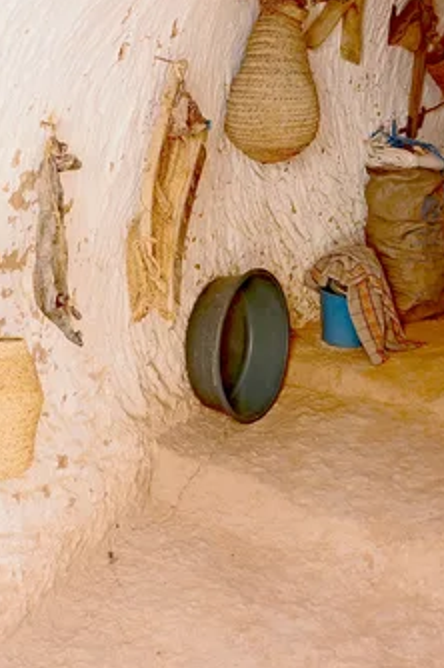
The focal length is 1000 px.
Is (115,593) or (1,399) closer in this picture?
(1,399)

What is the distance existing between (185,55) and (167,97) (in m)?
0.18

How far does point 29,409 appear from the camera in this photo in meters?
2.26

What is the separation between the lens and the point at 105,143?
304 centimetres

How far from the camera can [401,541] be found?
2994 millimetres

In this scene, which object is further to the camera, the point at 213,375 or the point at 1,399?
the point at 213,375

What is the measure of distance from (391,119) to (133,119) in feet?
5.59

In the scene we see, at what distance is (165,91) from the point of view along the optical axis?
322 centimetres

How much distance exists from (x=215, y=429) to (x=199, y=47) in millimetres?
1331

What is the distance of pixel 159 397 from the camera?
3.50 m

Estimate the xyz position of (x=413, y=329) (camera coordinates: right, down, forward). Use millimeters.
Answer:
(806, -22, 4220)

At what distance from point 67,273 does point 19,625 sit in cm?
100

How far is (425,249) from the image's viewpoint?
4243 millimetres

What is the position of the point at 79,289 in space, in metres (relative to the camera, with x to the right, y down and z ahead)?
(-0.44, -0.14, 3.09)

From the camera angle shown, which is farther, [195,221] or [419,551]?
[195,221]

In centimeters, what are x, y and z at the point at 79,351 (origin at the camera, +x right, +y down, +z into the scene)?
(-44, 5, 312)

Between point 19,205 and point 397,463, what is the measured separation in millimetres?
1505

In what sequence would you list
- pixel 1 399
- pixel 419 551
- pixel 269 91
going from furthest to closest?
pixel 269 91 → pixel 419 551 → pixel 1 399

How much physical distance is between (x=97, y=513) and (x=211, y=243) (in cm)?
111

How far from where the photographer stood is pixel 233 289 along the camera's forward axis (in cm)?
356

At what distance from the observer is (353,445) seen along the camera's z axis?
3.45 metres

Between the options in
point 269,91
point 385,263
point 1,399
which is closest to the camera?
point 1,399

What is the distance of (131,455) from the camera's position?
332 cm
